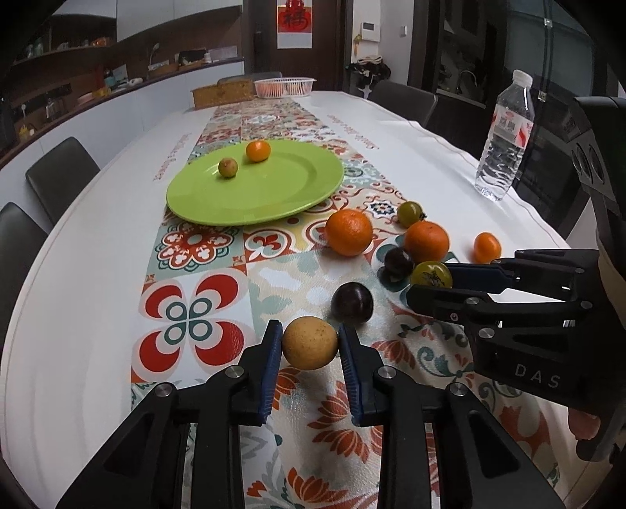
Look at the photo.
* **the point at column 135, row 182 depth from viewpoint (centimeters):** 32.3
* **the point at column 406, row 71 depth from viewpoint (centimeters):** 134.4
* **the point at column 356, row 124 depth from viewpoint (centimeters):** 50.0
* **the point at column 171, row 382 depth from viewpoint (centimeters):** 12.6
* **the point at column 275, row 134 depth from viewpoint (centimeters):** 42.8
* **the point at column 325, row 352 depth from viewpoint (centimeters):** 10.8
